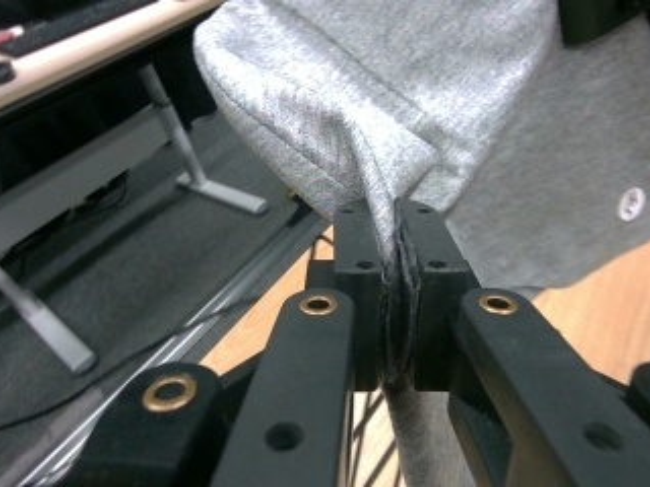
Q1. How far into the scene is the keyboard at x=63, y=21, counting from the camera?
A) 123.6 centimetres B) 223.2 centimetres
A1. A

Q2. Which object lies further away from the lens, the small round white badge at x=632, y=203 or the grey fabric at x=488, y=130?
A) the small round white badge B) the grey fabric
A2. A

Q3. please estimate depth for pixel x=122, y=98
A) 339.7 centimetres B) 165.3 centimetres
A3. B

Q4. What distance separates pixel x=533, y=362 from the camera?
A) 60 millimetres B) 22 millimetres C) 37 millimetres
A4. A

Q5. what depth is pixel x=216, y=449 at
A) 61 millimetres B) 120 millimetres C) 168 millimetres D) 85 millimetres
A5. A

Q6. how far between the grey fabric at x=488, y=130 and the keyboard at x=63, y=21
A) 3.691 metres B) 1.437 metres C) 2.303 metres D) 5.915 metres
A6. B

